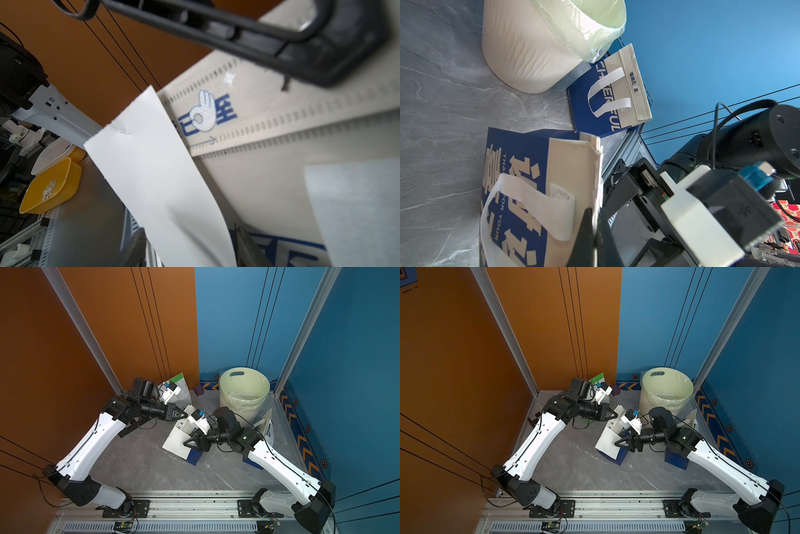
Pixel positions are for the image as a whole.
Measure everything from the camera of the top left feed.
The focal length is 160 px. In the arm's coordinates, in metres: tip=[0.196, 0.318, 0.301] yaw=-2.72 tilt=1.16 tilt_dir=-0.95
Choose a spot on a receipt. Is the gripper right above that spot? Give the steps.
Receipt: pixel (159, 177)
Where the gripper would land: (255, 265)
Gap right in the image ≈ -0.010 m
Gap up in the image ≈ 0.025 m
Image right, in the arm's axes = (cos(yaw), sin(yaw)) = (cos(-2.72), sin(-2.72)) = (-0.912, -0.409)
Image up, in the arm's axes = (-sin(yaw), cos(yaw)) = (0.409, -0.912)
Move = gap right × image right + gap up × image up = -0.010 × (-0.912, -0.409) + 0.025 × (0.409, -0.912) = (0.019, -0.019) m
Goal = tip + move = (0.196, 0.318) + (0.019, -0.019) = (0.215, 0.299) m
Distance to move = √(0.019² + (-0.019)²) = 0.027 m
Lined up (within 0.02 m)? 0.027 ≥ 0.02, so no
